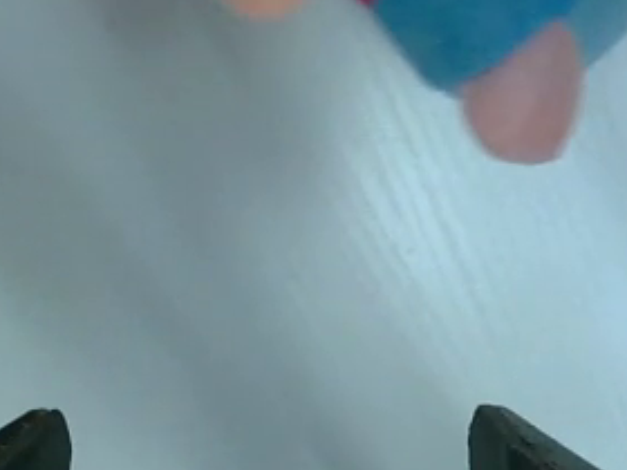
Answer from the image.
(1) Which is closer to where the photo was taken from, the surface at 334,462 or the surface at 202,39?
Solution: The surface at 202,39.
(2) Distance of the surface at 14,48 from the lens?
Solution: ~10.6 inches.
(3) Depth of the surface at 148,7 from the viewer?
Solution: ~10.6 inches.
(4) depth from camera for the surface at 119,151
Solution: ~11.0 inches.
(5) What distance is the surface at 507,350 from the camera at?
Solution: ~12.2 inches.
